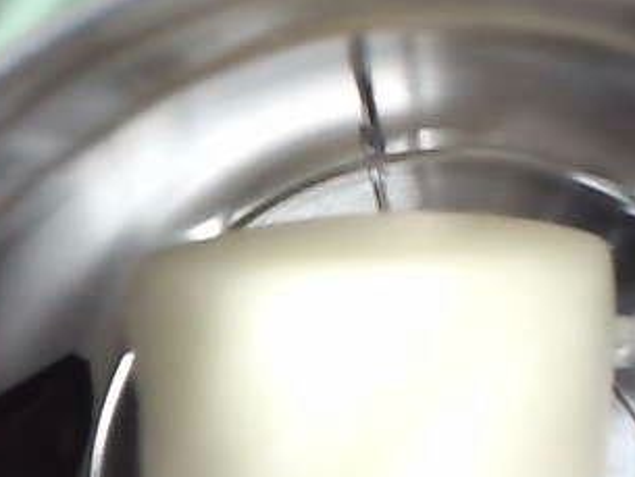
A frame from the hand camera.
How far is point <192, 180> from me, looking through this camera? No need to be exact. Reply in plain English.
The distance between the lens and point <192, 180> is 5 in.
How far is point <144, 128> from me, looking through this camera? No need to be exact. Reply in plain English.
The distance between the lens and point <144, 128> is 4 in.
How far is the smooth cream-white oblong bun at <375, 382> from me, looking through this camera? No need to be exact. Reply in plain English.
The distance between the lens and the smooth cream-white oblong bun at <375, 382> is 4 in.
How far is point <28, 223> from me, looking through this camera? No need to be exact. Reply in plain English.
The distance between the lens and point <28, 223> is 4 in.
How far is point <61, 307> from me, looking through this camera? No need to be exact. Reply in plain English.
The distance between the lens and point <61, 307> is 5 in.
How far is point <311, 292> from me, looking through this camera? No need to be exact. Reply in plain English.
The distance between the lens and point <311, 292> is 4 in.
